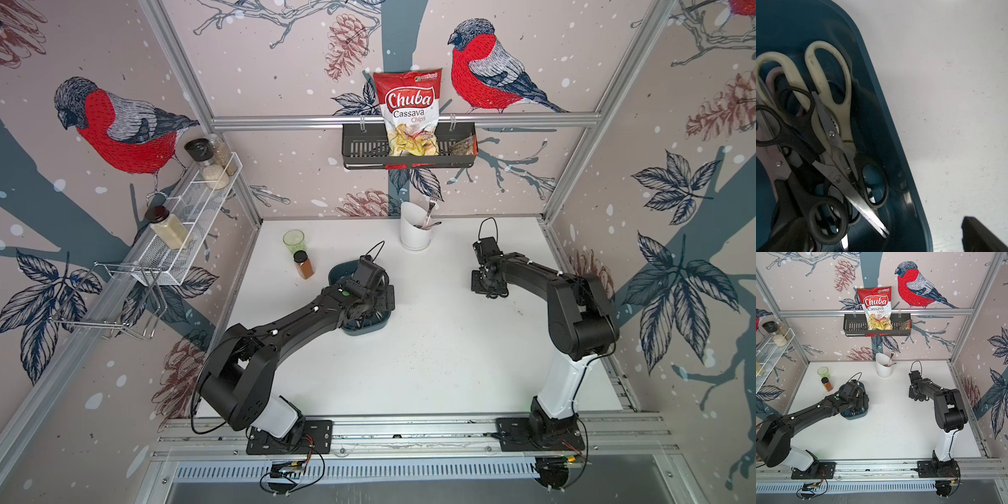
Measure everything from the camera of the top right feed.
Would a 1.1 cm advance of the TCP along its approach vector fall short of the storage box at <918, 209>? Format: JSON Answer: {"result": true}
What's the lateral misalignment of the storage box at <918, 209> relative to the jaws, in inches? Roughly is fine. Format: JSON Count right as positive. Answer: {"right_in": 1}
